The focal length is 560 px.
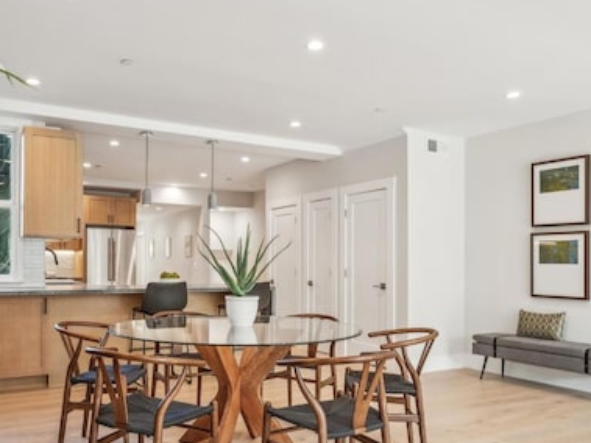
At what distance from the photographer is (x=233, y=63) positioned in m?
3.96

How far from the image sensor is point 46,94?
14.8 feet

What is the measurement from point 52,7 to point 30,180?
2212 millimetres

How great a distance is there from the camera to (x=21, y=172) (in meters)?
4.96

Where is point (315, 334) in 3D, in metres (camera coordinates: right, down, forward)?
(0.10, 0.60, 2.94)

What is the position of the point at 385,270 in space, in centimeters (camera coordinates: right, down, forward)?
(97, 54, 612)

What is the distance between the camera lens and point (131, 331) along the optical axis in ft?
9.53

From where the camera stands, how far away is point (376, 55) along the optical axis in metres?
3.90

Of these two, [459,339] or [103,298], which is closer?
[103,298]

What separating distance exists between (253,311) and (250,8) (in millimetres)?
1704

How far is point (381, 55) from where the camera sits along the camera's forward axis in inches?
153

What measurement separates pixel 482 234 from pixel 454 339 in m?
1.17

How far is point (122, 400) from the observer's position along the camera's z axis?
7.20 ft

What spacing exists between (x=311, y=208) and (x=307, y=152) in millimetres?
1005

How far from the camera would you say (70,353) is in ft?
9.62

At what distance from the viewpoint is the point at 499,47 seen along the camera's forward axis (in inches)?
151

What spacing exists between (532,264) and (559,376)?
1.07 metres

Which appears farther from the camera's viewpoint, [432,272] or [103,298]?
[432,272]

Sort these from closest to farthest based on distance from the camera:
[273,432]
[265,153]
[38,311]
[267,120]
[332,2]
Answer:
[273,432]
[332,2]
[38,311]
[267,120]
[265,153]

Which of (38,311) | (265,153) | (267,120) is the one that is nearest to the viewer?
(38,311)

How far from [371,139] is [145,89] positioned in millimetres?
2714

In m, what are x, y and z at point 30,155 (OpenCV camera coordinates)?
(-2.38, -0.59, 4.86)
